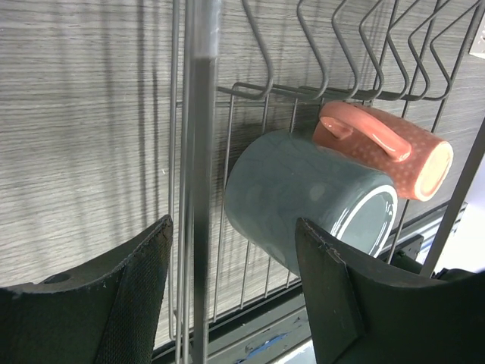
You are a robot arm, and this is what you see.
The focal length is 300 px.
Query: Would rotating the camera to the left push the rack at (417, 79) further from the centre of view?
Result: yes
Query: Sorting the image centre and the rack at (417, 79) by x ascending, which comes first, the object or the centre?
Result: the centre
